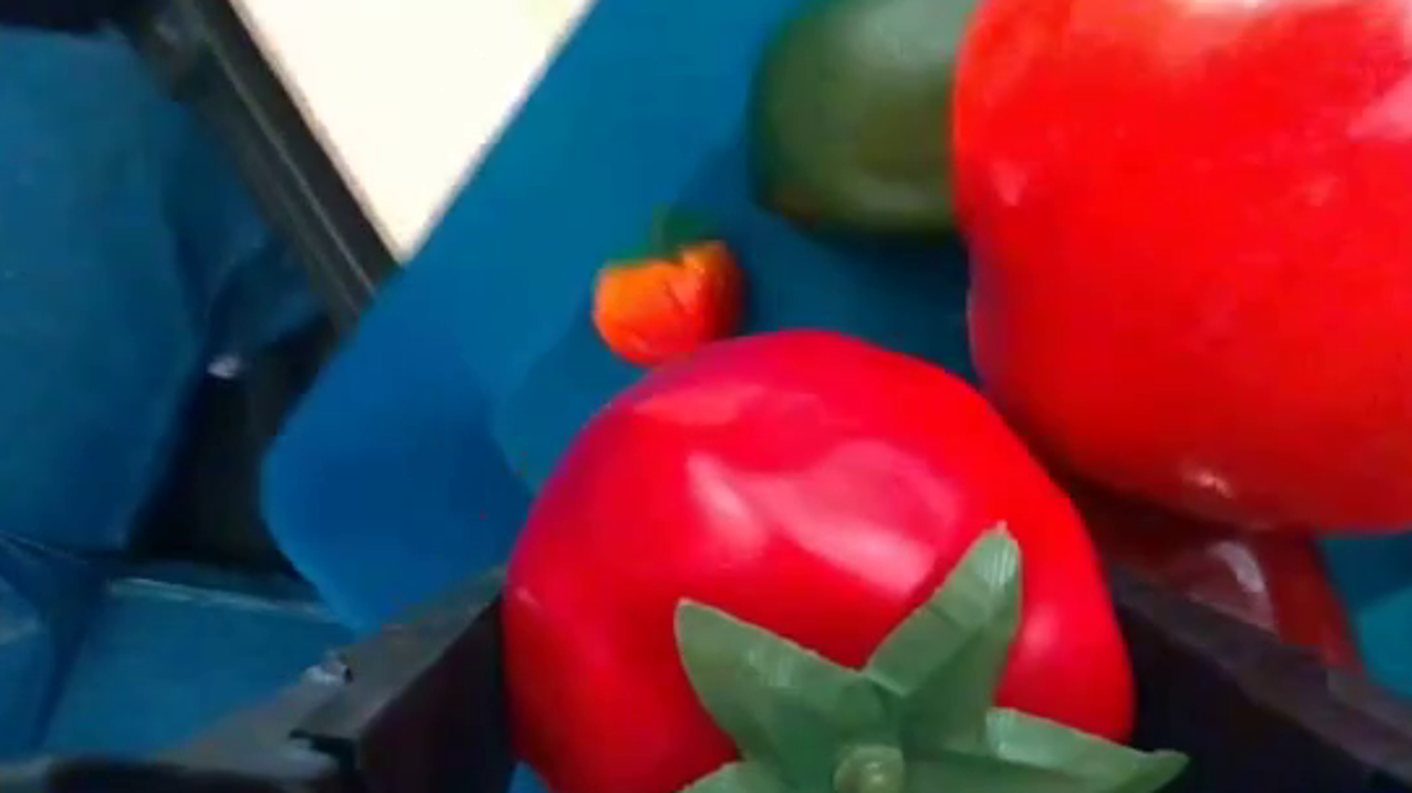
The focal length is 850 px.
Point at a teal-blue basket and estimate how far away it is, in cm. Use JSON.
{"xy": [471, 376], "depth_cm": 18.3}
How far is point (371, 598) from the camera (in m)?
0.180
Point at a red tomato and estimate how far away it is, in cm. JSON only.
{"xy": [779, 489], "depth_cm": 7.5}
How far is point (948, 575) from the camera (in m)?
0.072
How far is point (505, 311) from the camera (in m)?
0.172
